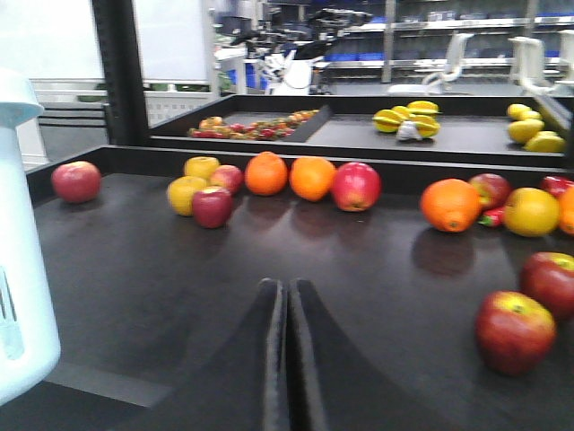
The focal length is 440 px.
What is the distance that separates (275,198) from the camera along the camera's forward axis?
975 millimetres

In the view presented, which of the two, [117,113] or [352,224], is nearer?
[352,224]

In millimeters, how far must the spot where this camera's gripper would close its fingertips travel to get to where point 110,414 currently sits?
339

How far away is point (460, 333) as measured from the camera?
53.6 centimetres

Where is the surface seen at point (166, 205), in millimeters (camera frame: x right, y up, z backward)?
(-254, -7, -961)

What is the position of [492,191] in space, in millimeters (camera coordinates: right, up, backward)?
(384, 19, -821)

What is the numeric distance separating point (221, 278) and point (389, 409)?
62.4 centimetres

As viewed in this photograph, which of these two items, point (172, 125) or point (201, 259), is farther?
point (172, 125)

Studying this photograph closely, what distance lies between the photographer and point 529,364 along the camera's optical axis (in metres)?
0.443

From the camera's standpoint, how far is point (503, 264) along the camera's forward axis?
0.681 metres

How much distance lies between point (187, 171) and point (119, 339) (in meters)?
0.539

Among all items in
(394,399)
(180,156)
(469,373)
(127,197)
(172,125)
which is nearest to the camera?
(394,399)

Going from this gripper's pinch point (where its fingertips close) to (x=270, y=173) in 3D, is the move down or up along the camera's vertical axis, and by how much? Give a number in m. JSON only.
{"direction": "up", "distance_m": 0.091}

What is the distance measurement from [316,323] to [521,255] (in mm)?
716

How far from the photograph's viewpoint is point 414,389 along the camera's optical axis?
1.503 feet

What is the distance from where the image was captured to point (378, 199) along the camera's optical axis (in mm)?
955

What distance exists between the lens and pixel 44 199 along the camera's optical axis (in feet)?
3.293

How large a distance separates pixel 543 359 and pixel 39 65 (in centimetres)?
233.6

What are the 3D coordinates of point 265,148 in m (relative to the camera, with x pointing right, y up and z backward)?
(-0.049, 0.138, -1.148)

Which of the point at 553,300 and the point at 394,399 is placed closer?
the point at 394,399

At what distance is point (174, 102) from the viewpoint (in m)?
1.902

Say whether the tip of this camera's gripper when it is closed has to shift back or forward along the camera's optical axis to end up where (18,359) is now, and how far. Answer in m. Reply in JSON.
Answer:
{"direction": "forward", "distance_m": 0.098}

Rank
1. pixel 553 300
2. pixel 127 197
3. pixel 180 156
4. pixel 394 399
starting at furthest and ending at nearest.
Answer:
pixel 180 156 → pixel 127 197 → pixel 553 300 → pixel 394 399

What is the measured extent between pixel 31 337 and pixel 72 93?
223.1 centimetres

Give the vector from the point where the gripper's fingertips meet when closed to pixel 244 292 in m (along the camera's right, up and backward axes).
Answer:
(-0.057, -0.099, -0.515)

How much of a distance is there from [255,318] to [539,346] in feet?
1.437

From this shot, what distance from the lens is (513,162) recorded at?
97.7cm
